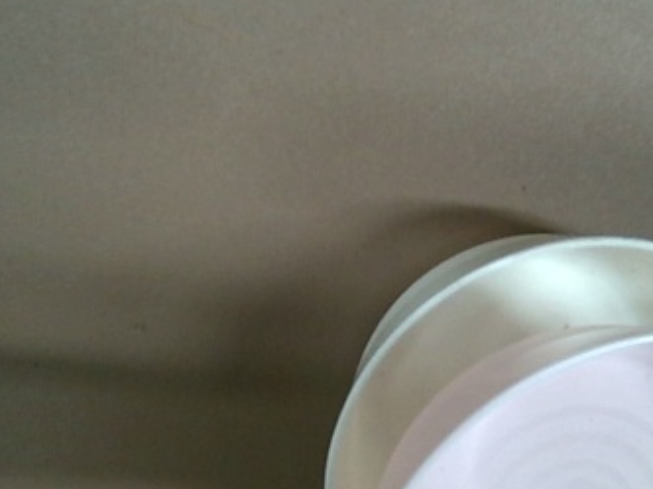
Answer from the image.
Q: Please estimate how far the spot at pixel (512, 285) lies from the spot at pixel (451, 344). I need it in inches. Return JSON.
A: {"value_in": 0.8}
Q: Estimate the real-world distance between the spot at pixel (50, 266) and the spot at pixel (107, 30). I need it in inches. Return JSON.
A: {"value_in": 2.3}
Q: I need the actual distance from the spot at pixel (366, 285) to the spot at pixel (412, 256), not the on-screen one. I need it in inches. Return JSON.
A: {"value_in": 0.6}
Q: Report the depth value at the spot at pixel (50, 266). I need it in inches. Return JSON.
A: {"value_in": 7.8}
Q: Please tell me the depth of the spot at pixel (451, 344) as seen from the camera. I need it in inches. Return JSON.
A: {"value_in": 7.4}
